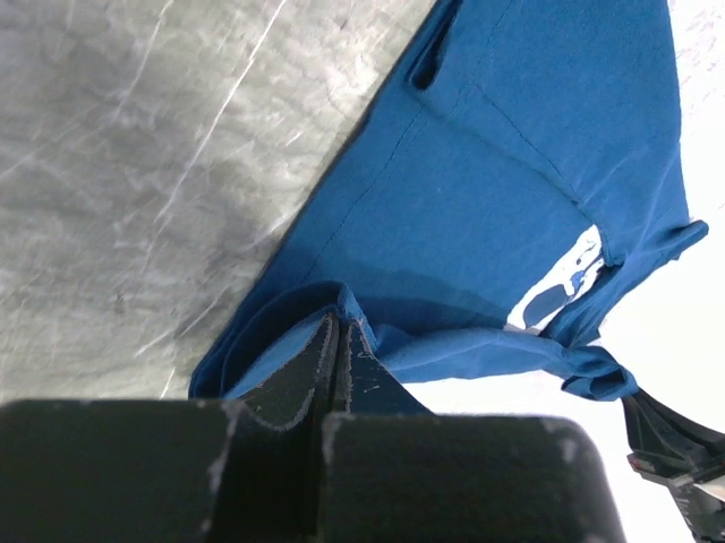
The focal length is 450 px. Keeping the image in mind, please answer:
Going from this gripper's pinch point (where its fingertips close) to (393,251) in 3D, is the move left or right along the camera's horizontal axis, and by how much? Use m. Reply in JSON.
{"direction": "right", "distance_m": 0.021}

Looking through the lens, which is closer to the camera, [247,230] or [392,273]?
[247,230]

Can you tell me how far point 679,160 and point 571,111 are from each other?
0.682 feet

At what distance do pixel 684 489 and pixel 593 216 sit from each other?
0.977 ft

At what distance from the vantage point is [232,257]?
0.156 meters

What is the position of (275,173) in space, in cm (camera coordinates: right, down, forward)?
(-2.7, -3.2, 14.3)

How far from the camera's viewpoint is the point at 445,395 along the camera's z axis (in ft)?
1.433

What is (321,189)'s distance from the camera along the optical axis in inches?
6.06

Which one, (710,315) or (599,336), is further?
(710,315)

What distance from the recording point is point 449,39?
0.443ft

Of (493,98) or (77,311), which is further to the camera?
(493,98)

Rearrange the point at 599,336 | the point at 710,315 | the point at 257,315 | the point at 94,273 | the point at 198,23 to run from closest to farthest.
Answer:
the point at 198,23 < the point at 94,273 < the point at 257,315 < the point at 599,336 < the point at 710,315

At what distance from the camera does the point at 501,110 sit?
176 mm

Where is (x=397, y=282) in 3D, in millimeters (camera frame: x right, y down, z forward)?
(19, 4, 233)

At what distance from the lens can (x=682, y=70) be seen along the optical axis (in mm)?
267

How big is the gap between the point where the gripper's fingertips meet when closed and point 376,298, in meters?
0.083

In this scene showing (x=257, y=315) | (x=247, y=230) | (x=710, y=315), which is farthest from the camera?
(x=710, y=315)

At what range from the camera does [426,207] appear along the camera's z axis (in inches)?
7.91

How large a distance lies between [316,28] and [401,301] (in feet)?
0.519

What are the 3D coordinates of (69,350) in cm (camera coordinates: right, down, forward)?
(-9.4, 2.4, 14.1)

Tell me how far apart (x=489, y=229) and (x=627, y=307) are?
1.896 ft

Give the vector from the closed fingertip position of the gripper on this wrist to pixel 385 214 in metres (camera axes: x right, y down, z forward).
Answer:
(0.016, -0.043, 0.037)

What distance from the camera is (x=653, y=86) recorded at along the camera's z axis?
0.231 meters

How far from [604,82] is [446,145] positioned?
0.311ft

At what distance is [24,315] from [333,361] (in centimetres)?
9.1

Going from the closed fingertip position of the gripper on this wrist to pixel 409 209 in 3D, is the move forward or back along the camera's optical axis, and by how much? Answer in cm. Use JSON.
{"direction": "forward", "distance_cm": 4.5}

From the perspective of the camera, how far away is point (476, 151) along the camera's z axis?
0.193m
